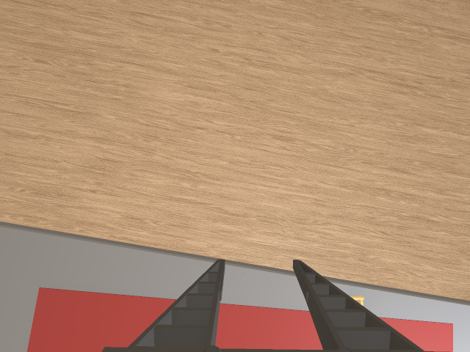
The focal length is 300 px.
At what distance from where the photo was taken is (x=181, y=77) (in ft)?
4.329

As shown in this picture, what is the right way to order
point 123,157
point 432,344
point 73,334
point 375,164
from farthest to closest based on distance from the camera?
point 375,164, point 123,157, point 432,344, point 73,334

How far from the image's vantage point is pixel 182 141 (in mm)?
1281

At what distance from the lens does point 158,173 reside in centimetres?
125.4

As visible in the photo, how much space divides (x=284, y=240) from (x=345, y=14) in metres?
1.115

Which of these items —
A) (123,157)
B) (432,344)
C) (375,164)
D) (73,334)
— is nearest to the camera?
(73,334)

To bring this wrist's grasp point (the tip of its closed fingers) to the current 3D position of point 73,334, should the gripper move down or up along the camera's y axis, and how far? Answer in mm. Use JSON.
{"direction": "down", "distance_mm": 120}

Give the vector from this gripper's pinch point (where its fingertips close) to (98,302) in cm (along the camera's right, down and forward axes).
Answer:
(-15.8, 8.9, 16.3)

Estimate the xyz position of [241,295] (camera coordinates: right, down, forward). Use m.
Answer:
(0.008, 0.133, 0.330)

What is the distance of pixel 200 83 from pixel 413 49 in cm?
103.8

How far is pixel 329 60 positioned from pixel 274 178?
624 millimetres

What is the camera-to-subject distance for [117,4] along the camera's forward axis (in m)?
1.343

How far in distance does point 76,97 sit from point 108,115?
15.8 cm

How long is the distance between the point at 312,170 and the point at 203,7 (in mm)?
906

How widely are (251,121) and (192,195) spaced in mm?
417

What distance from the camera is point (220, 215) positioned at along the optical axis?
125.1 centimetres

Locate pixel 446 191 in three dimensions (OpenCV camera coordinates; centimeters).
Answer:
(95.7, 6.8, 134.2)

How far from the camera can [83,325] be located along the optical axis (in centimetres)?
31.2

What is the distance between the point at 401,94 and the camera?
54.73 inches

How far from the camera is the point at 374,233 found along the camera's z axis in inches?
50.82

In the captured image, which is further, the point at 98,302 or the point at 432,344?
the point at 432,344

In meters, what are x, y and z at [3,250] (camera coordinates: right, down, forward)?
(-0.247, 0.081, 0.317)

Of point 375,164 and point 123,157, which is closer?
point 123,157

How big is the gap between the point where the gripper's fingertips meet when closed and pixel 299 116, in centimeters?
125.6

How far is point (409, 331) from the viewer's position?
33.7 cm

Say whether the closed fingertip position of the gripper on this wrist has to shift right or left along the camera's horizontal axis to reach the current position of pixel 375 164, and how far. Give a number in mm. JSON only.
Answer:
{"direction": "right", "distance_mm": 621}

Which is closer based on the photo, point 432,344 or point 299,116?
point 432,344
